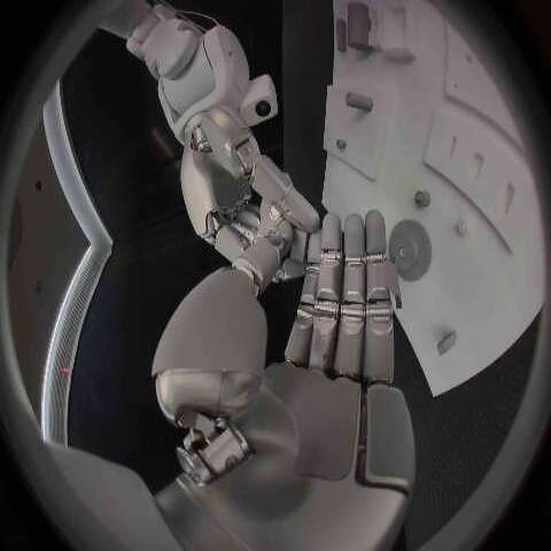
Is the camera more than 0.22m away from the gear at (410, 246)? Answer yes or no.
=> No.
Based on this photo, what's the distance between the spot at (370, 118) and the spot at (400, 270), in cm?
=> Around 16.5cm, point to point.
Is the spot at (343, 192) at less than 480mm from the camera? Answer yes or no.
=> Yes.
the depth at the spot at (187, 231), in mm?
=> The depth is 1012mm.
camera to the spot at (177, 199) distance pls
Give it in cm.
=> I'd estimate 106.6cm.
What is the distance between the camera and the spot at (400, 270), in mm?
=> About 152mm.
